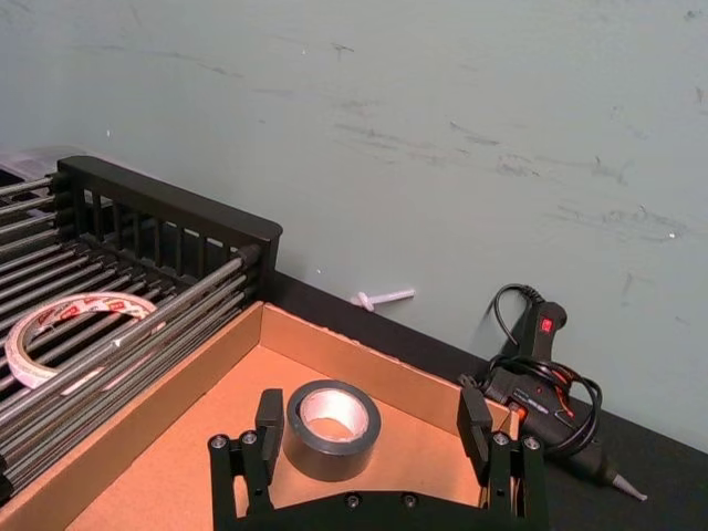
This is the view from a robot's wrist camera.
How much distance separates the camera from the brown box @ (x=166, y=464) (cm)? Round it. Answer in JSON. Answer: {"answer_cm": 25}
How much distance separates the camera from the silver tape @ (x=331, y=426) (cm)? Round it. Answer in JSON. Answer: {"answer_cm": 29}
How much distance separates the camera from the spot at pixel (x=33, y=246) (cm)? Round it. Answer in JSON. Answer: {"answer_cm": 37}
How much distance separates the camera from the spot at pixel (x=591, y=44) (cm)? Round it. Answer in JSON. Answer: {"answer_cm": 28}
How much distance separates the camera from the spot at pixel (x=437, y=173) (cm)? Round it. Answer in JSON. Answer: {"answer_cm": 36}
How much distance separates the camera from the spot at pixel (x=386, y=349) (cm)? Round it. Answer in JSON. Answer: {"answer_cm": 38}
